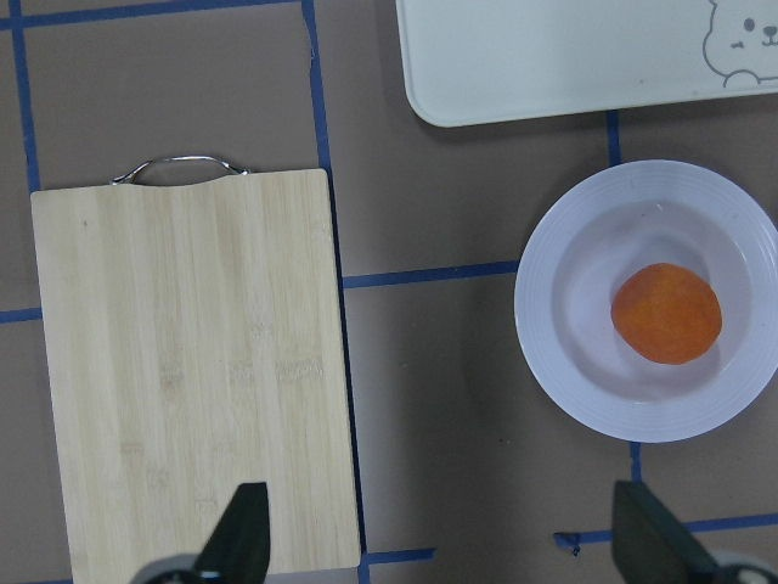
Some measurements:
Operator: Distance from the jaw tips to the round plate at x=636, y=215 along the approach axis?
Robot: 30.5 centimetres.
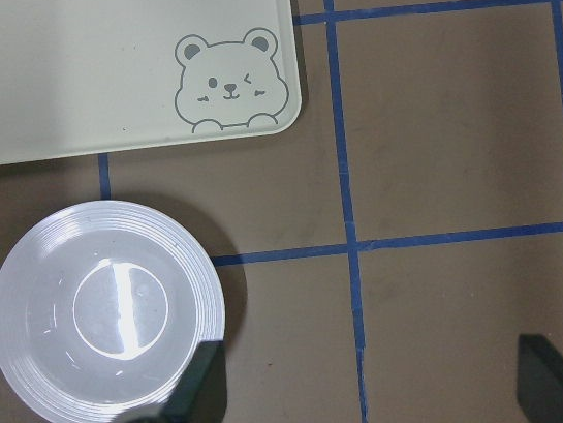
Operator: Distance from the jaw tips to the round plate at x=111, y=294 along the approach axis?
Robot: 31.2 centimetres.
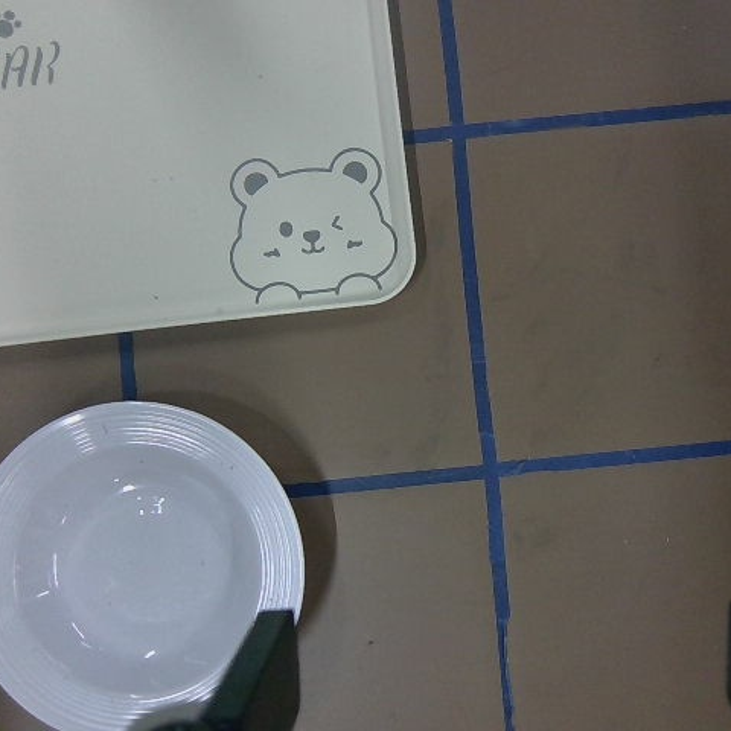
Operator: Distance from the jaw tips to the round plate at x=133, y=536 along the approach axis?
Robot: 31.5 centimetres.
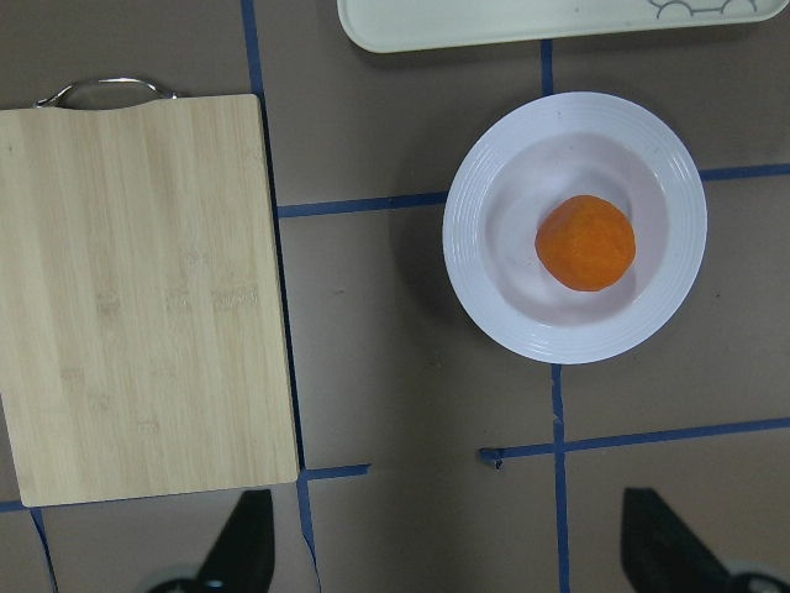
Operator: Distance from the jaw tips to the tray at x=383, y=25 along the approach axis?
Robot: 33.1 centimetres.
